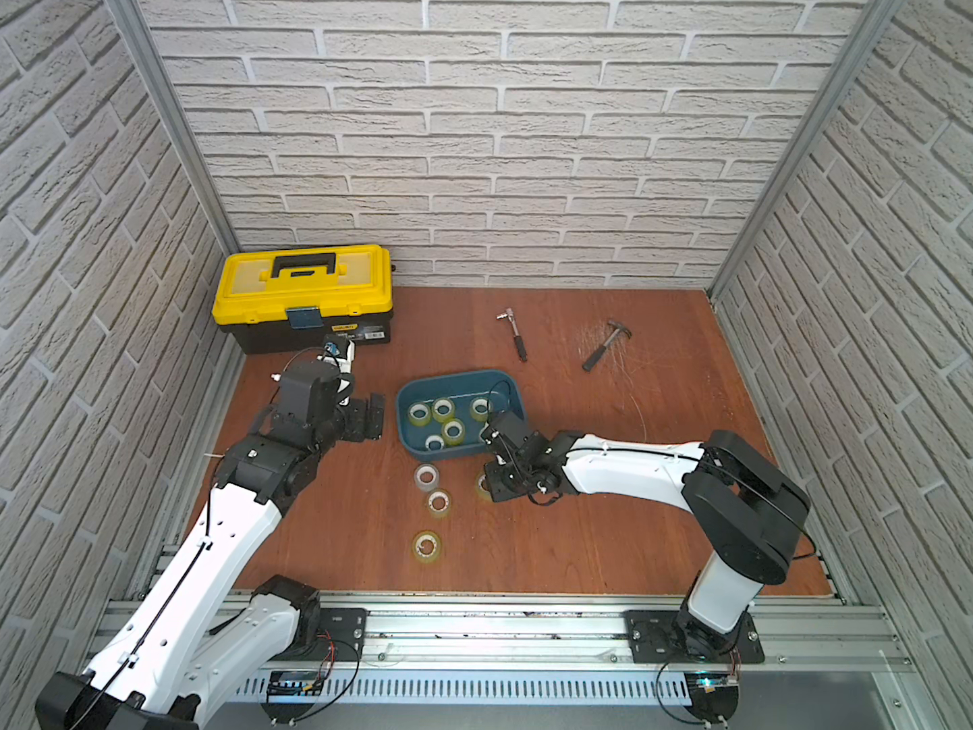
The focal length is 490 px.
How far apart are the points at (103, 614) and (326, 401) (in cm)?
57.9
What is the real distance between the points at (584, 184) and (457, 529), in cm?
74.3
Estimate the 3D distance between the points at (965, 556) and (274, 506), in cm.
88.7
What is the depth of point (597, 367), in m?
1.081
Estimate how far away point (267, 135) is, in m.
0.959
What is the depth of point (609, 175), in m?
1.031
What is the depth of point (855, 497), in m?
0.837
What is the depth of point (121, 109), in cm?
78.8
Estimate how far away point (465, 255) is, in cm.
119.6
